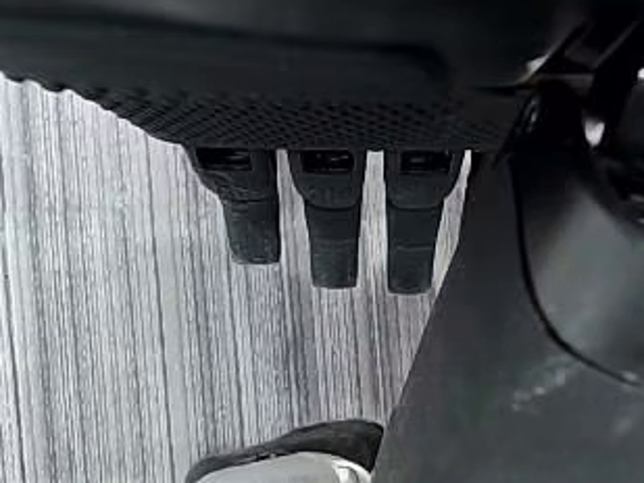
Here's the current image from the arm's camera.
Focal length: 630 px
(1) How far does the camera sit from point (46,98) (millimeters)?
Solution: Around 557 mm.
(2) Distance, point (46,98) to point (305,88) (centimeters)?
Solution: ~54.9 cm
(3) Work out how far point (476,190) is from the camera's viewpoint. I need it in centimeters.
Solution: Looks like 6.1 cm.
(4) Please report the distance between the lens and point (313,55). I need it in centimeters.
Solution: 5.6 cm or so.
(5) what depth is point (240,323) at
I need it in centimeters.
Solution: Close to 56.1 cm.
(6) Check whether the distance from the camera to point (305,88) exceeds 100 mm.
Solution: No
